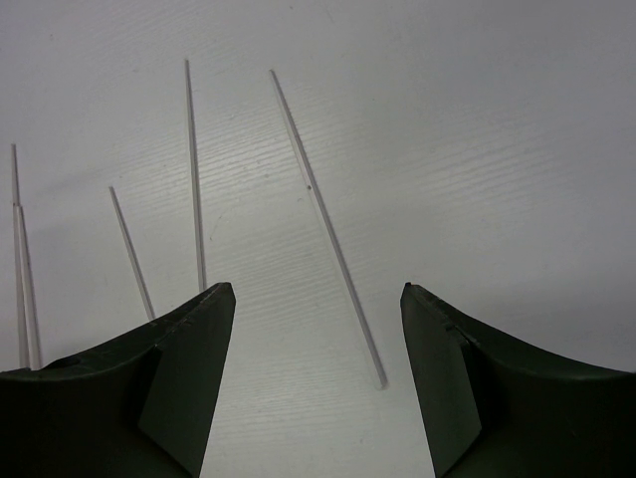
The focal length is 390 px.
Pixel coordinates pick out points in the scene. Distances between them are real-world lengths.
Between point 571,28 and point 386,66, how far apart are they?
0.351ft

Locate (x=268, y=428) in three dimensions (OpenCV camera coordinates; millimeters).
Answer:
(-37, 141, 290)

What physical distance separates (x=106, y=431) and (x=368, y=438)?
0.246m

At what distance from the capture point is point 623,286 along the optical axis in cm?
23.0

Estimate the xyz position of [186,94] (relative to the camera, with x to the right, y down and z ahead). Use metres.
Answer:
(-0.096, -0.106, 0.285)

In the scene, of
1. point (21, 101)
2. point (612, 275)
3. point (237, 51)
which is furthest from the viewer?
point (21, 101)

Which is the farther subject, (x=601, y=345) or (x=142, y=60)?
(x=142, y=60)

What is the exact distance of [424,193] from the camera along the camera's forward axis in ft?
0.827

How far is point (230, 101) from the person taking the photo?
278mm

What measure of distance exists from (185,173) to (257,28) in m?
0.115

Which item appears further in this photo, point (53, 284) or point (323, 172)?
point (53, 284)

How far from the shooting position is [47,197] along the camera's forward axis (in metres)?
0.321

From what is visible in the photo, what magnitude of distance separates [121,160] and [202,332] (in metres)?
0.241

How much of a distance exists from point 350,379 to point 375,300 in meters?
0.059

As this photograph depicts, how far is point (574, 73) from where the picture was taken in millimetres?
227

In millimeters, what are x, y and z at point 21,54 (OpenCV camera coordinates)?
(-244, -152, 317)

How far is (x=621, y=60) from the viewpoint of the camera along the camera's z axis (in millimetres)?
222

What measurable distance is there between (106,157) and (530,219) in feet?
1.014

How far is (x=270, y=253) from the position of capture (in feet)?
0.917

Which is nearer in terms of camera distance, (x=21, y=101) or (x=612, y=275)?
(x=612, y=275)

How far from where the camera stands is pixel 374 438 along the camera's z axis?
271mm

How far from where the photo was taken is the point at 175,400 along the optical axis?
92mm

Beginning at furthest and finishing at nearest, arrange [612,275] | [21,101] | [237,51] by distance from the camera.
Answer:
[21,101] → [237,51] → [612,275]
